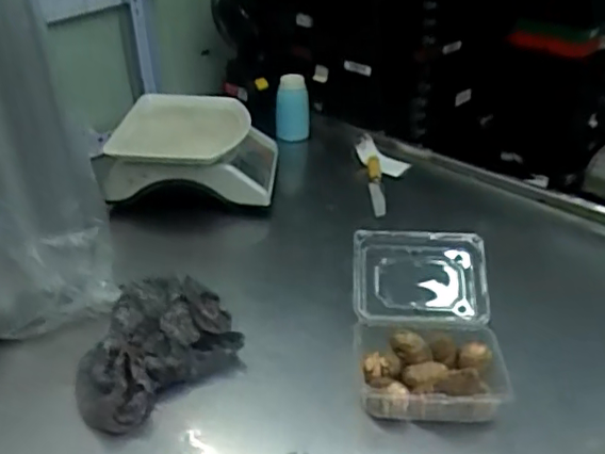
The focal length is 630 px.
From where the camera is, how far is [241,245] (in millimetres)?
1065

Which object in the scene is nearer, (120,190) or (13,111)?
(13,111)

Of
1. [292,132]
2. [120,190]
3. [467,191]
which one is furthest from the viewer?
[292,132]

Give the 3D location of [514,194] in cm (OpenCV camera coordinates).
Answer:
(38.0, -5.8, 112.8)

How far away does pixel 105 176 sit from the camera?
3.211 feet

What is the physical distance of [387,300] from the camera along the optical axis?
81.2 centimetres

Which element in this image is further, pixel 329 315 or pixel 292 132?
pixel 292 132

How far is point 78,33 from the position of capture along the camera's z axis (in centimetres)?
135.5

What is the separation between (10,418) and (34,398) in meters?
0.034

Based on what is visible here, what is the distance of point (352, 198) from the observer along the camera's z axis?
108.2 centimetres

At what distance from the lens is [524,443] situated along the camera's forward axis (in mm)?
690

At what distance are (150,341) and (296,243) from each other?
34.2cm

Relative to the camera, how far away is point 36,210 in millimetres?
770

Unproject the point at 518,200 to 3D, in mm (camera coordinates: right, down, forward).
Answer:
(383, -46, 1118)

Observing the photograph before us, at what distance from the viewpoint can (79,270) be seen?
79.7cm

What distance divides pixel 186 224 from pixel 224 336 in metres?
0.326

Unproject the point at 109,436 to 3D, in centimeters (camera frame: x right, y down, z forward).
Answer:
(-20.8, 22.6, 68.0)

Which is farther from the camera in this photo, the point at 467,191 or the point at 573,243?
the point at 467,191

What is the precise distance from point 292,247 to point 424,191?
0.315m

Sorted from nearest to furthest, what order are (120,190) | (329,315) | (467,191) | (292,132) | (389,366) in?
1. (389,366)
2. (329,315)
3. (120,190)
4. (467,191)
5. (292,132)

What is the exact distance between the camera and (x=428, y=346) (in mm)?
765

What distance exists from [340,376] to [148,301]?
0.890ft

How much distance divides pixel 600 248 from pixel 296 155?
0.634m
